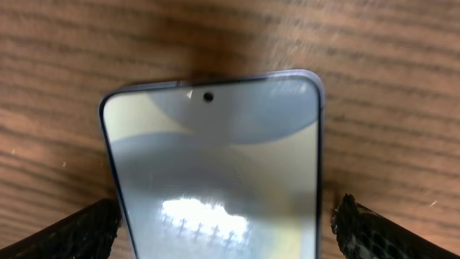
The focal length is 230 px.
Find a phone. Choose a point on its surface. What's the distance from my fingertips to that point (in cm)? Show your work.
Where the fingertips would meet: pixel (228, 212), depth ≈ 9.5 cm
Phone: pixel (213, 142), depth ≈ 9.0 cm
Ahead = object depth - fingertip depth = 9.0 - 9.5 = -0.5 cm
Right of the fingertips ≈ -0.6 cm
Down from the fingertips ≈ -2.9 cm
Distance = sqrt(ahead^2 + right^2 + down^2) = sqrt((-0.5)^2 + (-0.6)^2 + (-2.9)^2) = 3.0 cm
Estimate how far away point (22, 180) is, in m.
0.092
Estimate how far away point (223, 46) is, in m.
0.080
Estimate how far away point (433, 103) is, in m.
0.087
